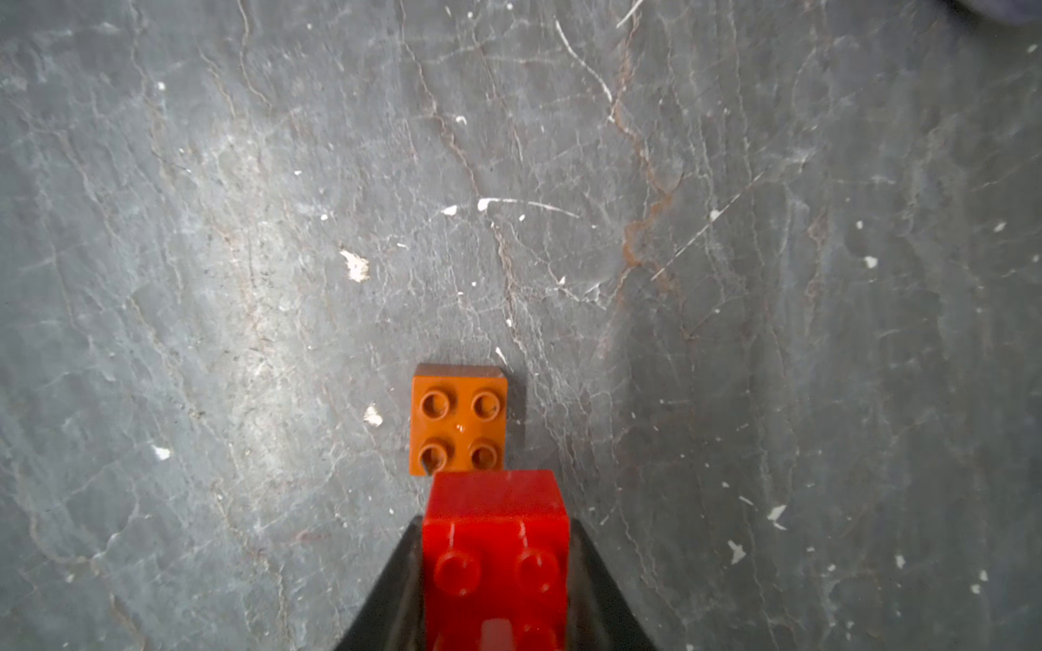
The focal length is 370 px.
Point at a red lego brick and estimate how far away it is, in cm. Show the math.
Position in the image: (497, 518)
Endpoints: (423, 560), (567, 560)
Size in pixels = 567 − 423 = 144 px
True size ≈ 3.0 cm
Depth = focal length × true size / size in pixels = 370 × 3.0 / 144 = 7.7 cm
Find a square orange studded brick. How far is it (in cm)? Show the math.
Position in the image: (457, 423)
Endpoints: (410, 419), (505, 422)
Size in pixels = √((505 − 410)² + (422 − 419)²) = 95 px
True size ≈ 3.0 cm
Depth = focal length × true size / size in pixels = 370 × 3.0 / 95 = 11.7 cm
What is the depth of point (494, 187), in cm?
13.5
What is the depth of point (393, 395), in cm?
13.7
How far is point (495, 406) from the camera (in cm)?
11.7
